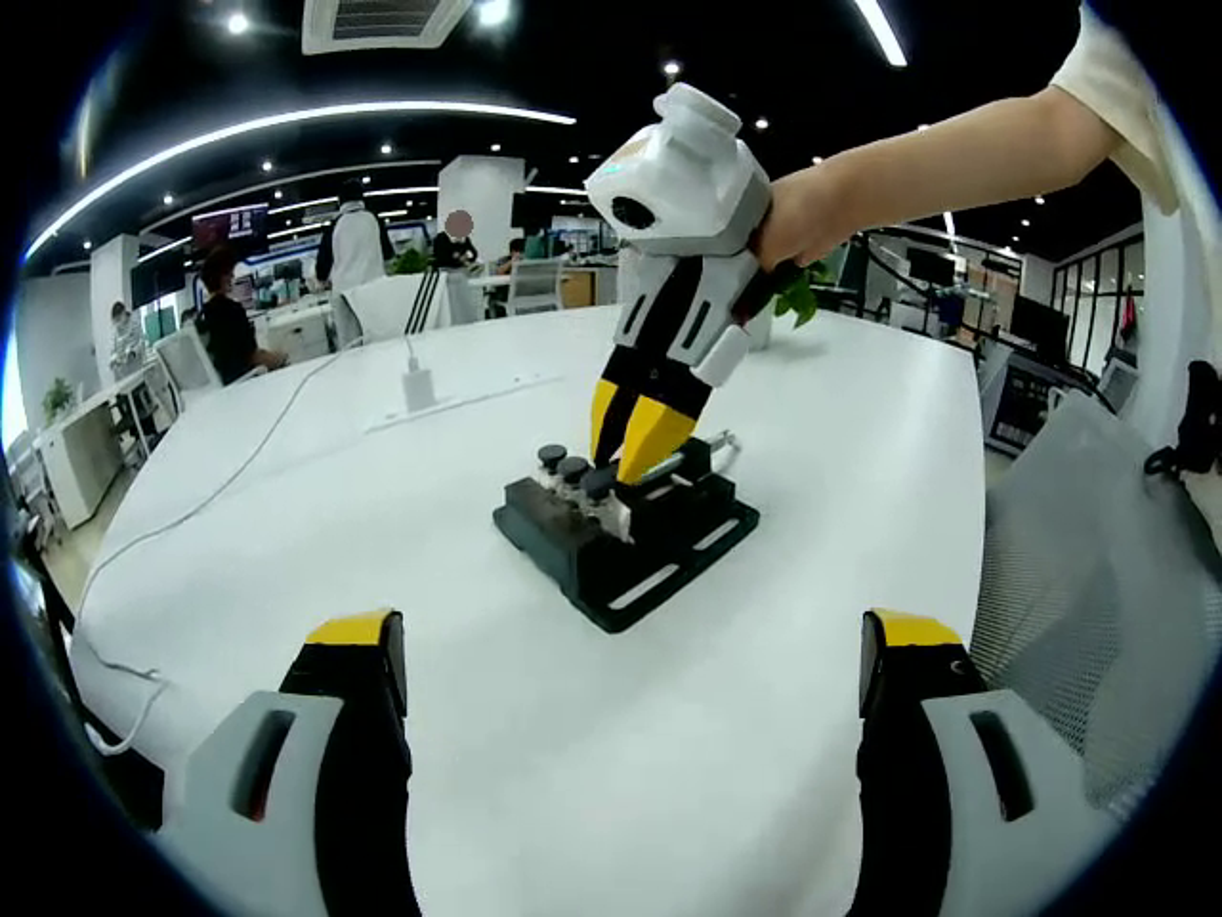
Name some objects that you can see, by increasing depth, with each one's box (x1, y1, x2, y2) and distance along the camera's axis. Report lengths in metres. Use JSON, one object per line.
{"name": "black knob", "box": [611, 197, 657, 229], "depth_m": 0.171}
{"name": "black knob", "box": [580, 466, 617, 501], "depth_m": 0.220}
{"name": "black knob", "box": [558, 457, 590, 485], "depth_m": 0.232}
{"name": "black knob", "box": [537, 443, 567, 474], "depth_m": 0.245}
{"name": "white office chair", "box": [506, 258, 563, 315], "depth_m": 3.076}
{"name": "computer monitor", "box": [907, 246, 957, 288], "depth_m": 3.407}

